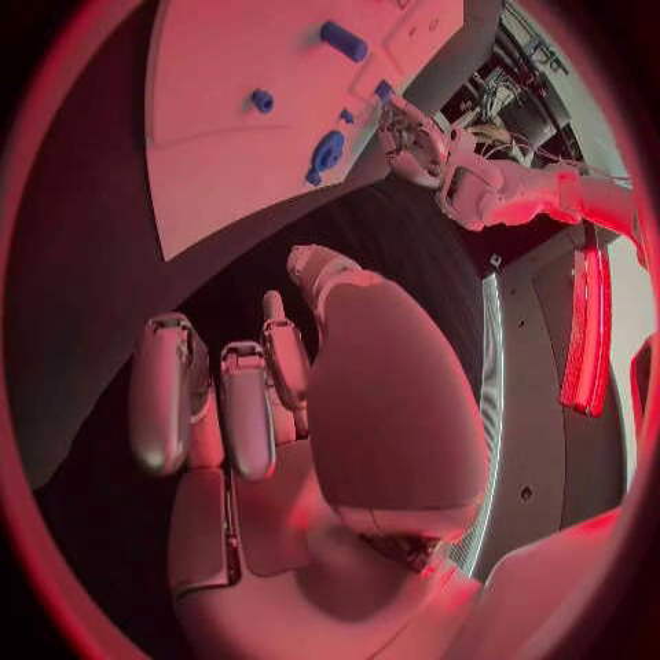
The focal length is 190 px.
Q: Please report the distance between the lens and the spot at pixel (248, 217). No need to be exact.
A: 0.25 m.
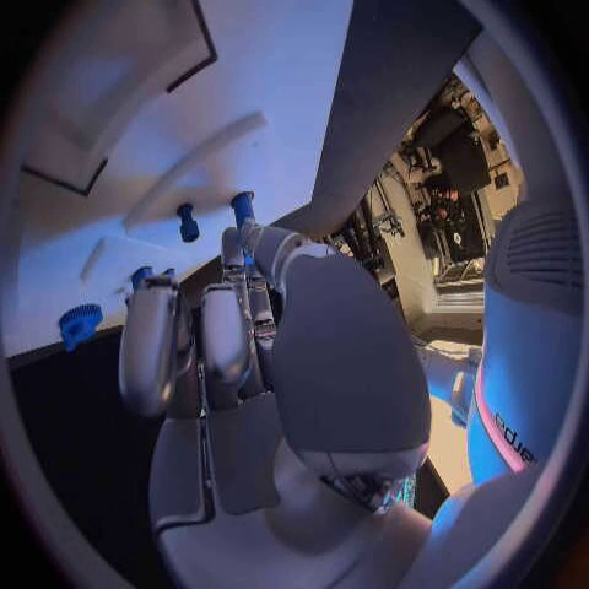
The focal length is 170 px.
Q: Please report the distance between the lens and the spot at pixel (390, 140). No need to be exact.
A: 0.15 m.
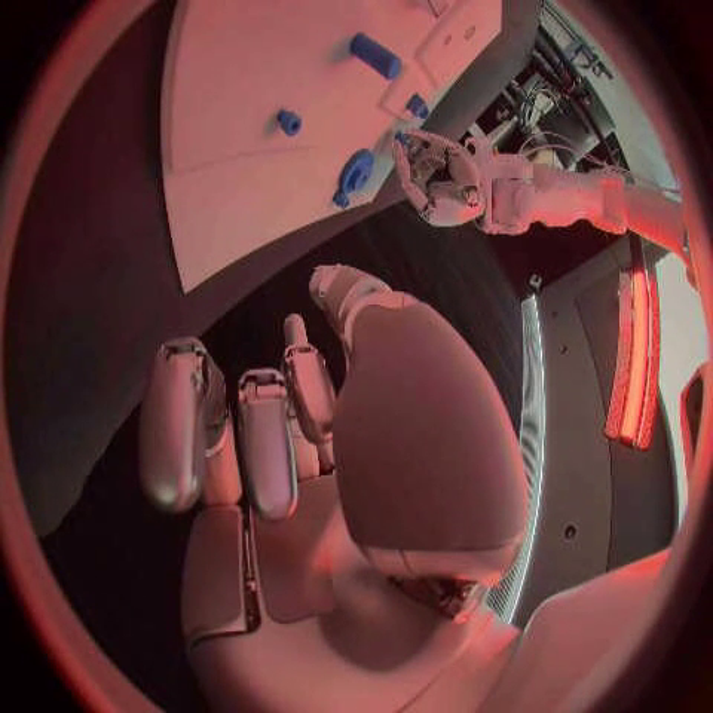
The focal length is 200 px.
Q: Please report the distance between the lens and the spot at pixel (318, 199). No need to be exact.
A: 0.25 m.
